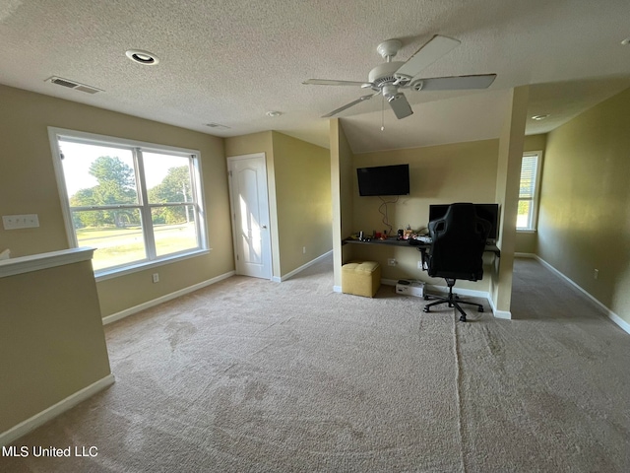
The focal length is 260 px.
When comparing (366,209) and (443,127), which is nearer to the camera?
(443,127)

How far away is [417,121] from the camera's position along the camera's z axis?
326 centimetres

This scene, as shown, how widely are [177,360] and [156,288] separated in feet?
5.33

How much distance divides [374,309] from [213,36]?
301 cm

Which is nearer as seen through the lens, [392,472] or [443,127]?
[392,472]

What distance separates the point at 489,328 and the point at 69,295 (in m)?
3.70

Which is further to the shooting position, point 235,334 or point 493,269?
point 493,269

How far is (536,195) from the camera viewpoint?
16.5 feet

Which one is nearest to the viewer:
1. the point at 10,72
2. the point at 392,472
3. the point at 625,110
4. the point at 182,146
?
the point at 392,472

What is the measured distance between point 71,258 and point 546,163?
6.85m

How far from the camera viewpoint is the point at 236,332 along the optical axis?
274cm

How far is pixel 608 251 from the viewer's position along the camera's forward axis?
2.88 m

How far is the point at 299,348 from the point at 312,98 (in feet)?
8.39

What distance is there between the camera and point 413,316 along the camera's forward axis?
2.95 metres

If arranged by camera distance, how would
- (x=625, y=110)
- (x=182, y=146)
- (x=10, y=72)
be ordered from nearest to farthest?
(x=10, y=72), (x=625, y=110), (x=182, y=146)

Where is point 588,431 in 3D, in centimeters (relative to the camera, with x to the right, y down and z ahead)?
(161, 114, 150)

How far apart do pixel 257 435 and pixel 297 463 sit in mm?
312

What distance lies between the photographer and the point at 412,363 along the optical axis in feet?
7.06

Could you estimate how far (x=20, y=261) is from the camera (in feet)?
5.13

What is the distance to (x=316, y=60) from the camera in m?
1.98

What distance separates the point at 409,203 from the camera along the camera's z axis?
383cm

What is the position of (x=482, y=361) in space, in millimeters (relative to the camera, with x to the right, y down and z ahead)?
(1413, 1048, 2150)

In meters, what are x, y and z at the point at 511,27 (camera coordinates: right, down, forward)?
(1.25, -1.33, 1.63)
